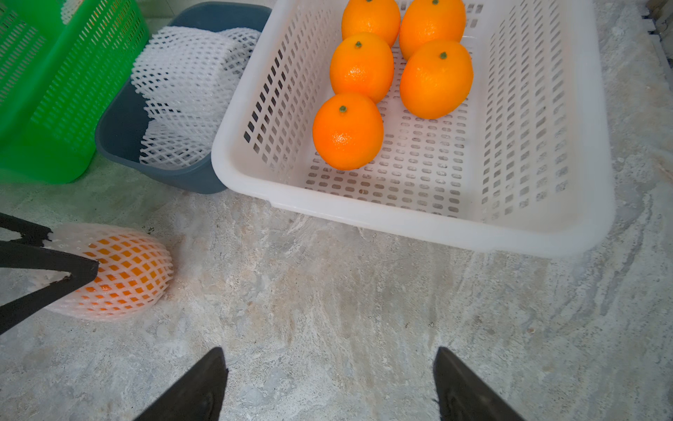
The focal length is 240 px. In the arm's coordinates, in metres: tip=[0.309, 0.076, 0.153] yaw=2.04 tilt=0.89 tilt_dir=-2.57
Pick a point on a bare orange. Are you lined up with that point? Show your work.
Bare orange: at (438, 76)
Spot straight below the gripper: (344, 345)
Gap right in the image ~ 0.105 m
Gap up in the image ~ 0.237 m
Image right, in the arm's axes = (cos(yaw), sin(yaw)) = (cos(2.04), sin(2.04)) = (-0.452, 0.892)
Image up, in the arm's axes = (-sin(yaw), cos(yaw)) = (-0.892, -0.452)
Move = gap right * image right + gap up * image up = 0.105 * (-0.452, 0.892) + 0.237 * (-0.892, -0.452) = (-0.259, -0.013) m
Goal = tip + move = (0.309, 0.076) + (-0.259, -0.013) = (0.050, 0.063) m
Length of the move = sqrt((-0.259)**2 + (-0.013)**2) = 0.259 m
Lined up (within 0.02 m)? 0.259 >= 0.02, so no
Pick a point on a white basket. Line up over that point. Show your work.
White basket: at (494, 177)
Spot straight below the gripper: (344, 345)
Gap right in the image ~ 0.150 m
Gap up in the image ~ 0.140 m
Image right, in the arm's axes = (cos(yaw), sin(yaw)) = (cos(2.04), sin(2.04)) = (-0.452, 0.892)
Image up, in the arm's axes = (-sin(yaw), cos(yaw)) = (-0.892, -0.452)
Move = gap right * image right + gap up * image up = 0.150 * (-0.452, 0.892) + 0.140 * (-0.892, -0.452) = (-0.193, 0.071) m
Goal = tip + move = (0.309, 0.076) + (-0.193, 0.071) = (0.116, 0.147) m
Length of the move = sqrt((-0.193)**2 + 0.071**2) = 0.206 m
Lined up already (within 0.02 m)? 0.206 >= 0.02, so no
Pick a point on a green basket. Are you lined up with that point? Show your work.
Green basket: at (66, 65)
Spot straight below the gripper: (344, 345)
Gap right in the image ~ -0.333 m
Gap up in the image ~ 0.290 m
Image right, in the arm's axes = (cos(yaw), sin(yaw)) = (cos(2.04), sin(2.04)) = (-0.452, 0.892)
Image up, in the arm's axes = (-sin(yaw), cos(yaw)) = (-0.892, -0.452)
Move = gap right * image right + gap up * image up = -0.333 * (-0.452, 0.892) + 0.290 * (-0.892, -0.452) = (-0.108, -0.428) m
Goal = tip + move = (0.309, 0.076) + (-0.108, -0.428) = (0.201, -0.352) m
Length of the move = sqrt((-0.108)**2 + (-0.428)**2) = 0.441 m
Lined up (within 0.02 m)? 0.441 >= 0.02, so no
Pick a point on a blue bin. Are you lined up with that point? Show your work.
Blue bin: at (124, 120)
Spot straight below the gripper: (344, 345)
Gap right in the image ~ -0.260 m
Gap up in the image ~ 0.230 m
Image right, in the arm's axes = (cos(yaw), sin(yaw)) = (cos(2.04), sin(2.04)) = (-0.452, 0.892)
Image up, in the arm's axes = (-sin(yaw), cos(yaw)) = (-0.892, -0.452)
Move = gap right * image right + gap up * image up = -0.260 * (-0.452, 0.892) + 0.230 * (-0.892, -0.452) = (-0.088, -0.336) m
Goal = tip + move = (0.309, 0.076) + (-0.088, -0.336) = (0.221, -0.260) m
Length of the move = sqrt((-0.088)**2 + (-0.336)**2) = 0.347 m
Lined up (within 0.02 m)? 0.347 >= 0.02, so no
